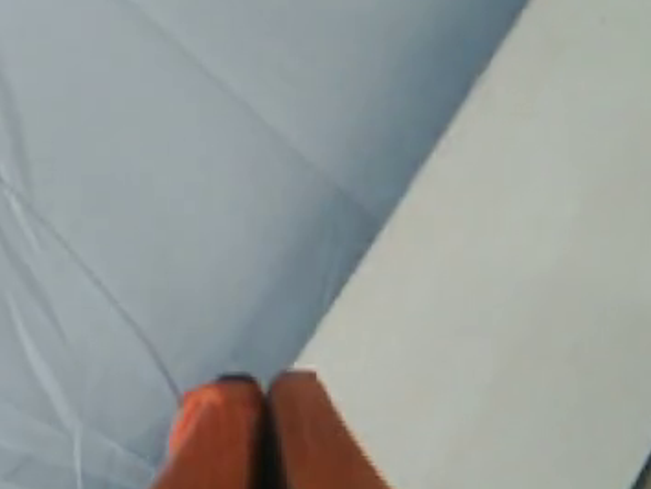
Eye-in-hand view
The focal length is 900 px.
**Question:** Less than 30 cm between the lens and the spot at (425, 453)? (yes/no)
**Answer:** no

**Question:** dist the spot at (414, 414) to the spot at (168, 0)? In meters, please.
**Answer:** 0.296 m

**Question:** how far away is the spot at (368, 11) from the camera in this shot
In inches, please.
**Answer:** 25.3 in

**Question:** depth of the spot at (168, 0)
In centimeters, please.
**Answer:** 56.7 cm

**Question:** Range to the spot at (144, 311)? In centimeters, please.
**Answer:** 60.6 cm

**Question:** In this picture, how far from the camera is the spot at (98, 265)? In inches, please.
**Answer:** 22.9 in

